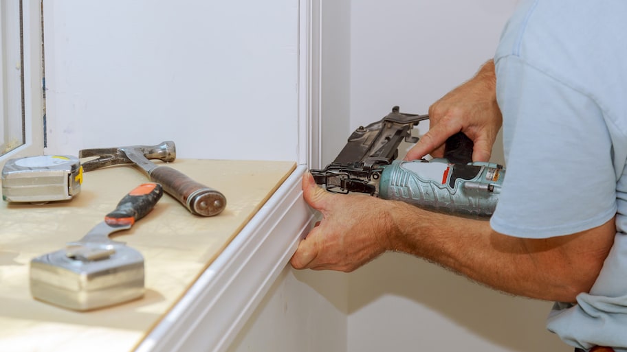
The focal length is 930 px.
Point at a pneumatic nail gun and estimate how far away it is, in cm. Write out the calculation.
Position in the image: (416, 175)
Endpoints: (312, 169), (500, 187)
Span in the image = √((500 − 312)² + (187 − 169)²) = 189 px
True span ≈ 27.5 cm
Depth = focal length × true span ÷ span in the image = 930 × 27.5 ÷ 189 = 135.3 cm
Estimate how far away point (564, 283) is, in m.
1.24
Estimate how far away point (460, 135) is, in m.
1.53
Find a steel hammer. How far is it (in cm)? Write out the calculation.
Position in the image: (159, 175)
Endpoints: (80, 150), (225, 205)
Span in the image = √((225 − 80)² + (205 − 150)²) = 155 px
True span ≈ 20.1 cm
Depth = focal length × true span ÷ span in the image = 930 × 20.1 ÷ 155 = 120.6 cm
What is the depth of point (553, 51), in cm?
106.3
